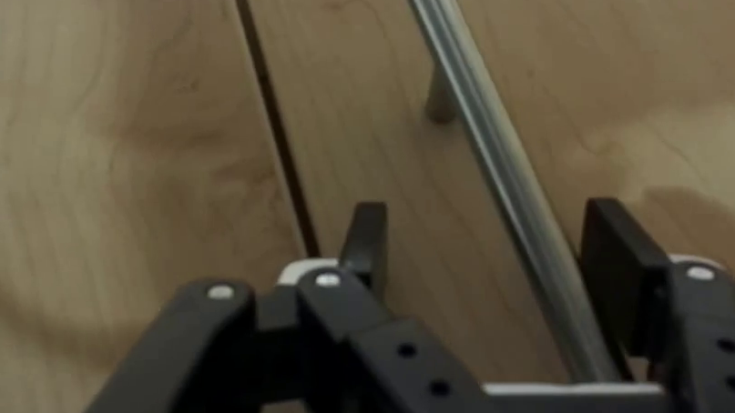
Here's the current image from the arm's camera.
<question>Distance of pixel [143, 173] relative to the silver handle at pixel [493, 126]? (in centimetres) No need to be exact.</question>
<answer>~9 centimetres</answer>
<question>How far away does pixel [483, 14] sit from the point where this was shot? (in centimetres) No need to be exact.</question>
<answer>~21 centimetres</answer>
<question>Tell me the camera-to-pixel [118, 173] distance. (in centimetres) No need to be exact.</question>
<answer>~18 centimetres</answer>
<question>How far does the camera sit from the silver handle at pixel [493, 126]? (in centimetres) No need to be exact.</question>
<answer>~15 centimetres</answer>
